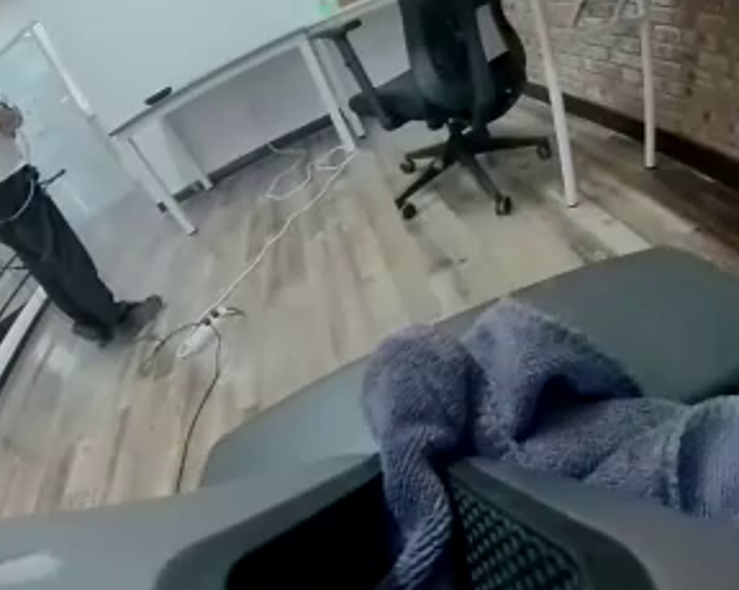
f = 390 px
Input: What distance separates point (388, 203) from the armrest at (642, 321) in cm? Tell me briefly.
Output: It comes to 151 cm.
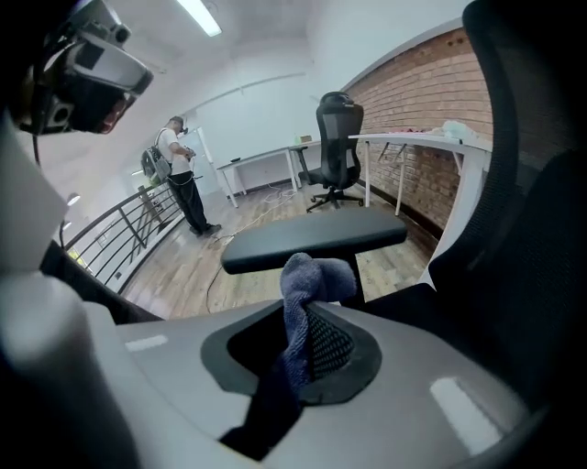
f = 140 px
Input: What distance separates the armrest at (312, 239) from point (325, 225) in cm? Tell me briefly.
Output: It comes to 3 cm.
